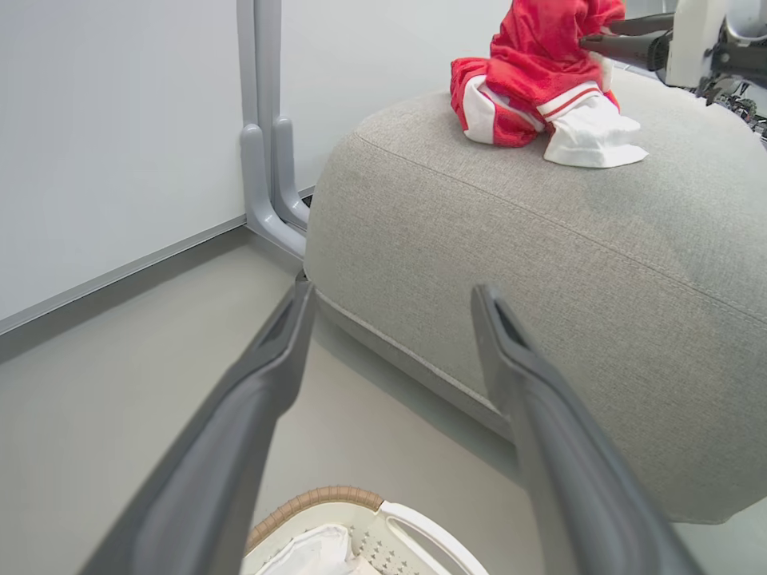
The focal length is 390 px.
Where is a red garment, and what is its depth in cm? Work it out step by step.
Position in the image: (539, 74)
Edge pixels: (452, 73), (602, 73)
Size in pixels = 602 − 452 = 150 px
Physical size ≈ 15.0 cm
Depth = focal length × physical size / size in pixels = 390 × 15.0 / 150 = 39.0 cm
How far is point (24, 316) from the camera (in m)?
0.503
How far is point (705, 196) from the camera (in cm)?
37.9
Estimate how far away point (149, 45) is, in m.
0.468
